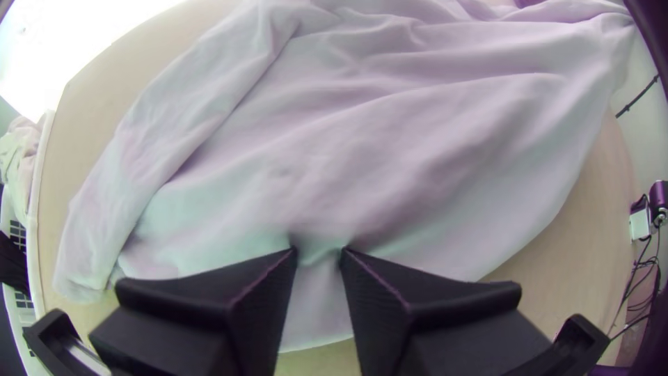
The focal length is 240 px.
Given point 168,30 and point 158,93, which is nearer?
point 158,93

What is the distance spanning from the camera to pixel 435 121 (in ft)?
0.43

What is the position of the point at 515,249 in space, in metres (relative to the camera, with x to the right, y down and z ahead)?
(0.143, 0.041, 0.126)

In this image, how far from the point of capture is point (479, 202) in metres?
0.12

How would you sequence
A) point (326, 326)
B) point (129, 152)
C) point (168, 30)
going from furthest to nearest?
point (168, 30) > point (129, 152) > point (326, 326)

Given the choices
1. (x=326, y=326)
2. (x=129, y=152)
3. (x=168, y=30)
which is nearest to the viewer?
(x=326, y=326)

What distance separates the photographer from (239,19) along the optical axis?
167 millimetres

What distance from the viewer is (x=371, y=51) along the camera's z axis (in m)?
0.17

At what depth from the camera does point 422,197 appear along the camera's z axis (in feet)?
0.39

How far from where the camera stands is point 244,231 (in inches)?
4.73

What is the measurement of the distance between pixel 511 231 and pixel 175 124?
255 millimetres

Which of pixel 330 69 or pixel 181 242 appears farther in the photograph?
pixel 330 69

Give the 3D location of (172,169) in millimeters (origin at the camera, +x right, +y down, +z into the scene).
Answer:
(-99, -16, 144)

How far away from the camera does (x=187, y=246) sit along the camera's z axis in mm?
128

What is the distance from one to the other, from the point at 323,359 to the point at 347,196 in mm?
101

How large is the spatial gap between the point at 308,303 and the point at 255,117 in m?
0.12

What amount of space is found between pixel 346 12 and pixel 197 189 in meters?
0.20

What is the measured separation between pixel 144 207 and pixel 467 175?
21.2 centimetres

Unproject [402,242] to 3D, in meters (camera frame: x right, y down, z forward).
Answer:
(0.046, 0.027, 0.121)

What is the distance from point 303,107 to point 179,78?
0.374ft

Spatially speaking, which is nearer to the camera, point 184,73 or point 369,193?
point 369,193

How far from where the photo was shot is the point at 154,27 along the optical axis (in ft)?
0.74

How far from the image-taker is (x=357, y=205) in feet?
0.39
